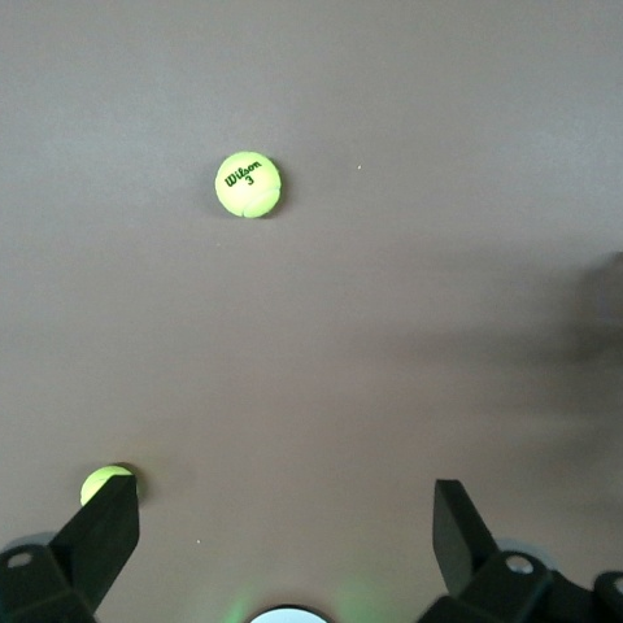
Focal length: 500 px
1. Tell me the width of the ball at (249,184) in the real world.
6.8 centimeters
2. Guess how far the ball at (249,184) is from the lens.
51.5 centimeters
